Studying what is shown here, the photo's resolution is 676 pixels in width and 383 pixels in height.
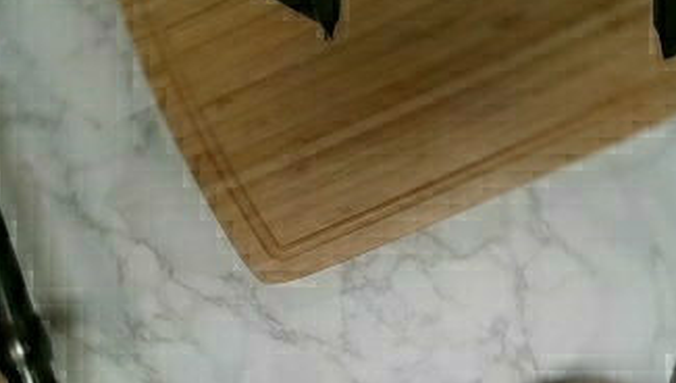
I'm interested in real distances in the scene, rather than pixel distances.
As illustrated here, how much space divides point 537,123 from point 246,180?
186 mm

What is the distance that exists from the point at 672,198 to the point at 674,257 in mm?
36

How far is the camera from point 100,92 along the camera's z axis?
44.1 cm

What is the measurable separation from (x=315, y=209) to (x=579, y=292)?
0.174 meters

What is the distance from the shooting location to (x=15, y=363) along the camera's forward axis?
344mm

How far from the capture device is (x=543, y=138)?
15.41 inches

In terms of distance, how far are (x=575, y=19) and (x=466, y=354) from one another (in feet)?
0.720

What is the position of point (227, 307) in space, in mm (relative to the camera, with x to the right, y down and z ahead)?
(-71, 75, 426)

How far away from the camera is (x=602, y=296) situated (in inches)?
15.72

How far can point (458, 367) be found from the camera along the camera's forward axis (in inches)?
16.05

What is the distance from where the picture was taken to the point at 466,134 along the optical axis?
396mm

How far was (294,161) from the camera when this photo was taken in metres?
0.407

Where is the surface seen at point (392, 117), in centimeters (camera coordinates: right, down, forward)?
(3.4, -4.6, 40.1)

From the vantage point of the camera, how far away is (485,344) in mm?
406

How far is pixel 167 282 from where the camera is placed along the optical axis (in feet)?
1.414

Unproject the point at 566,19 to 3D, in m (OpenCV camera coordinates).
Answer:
(0.141, -0.106, 0.387)

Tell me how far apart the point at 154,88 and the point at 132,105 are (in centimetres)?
3.0

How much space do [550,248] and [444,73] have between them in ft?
0.423
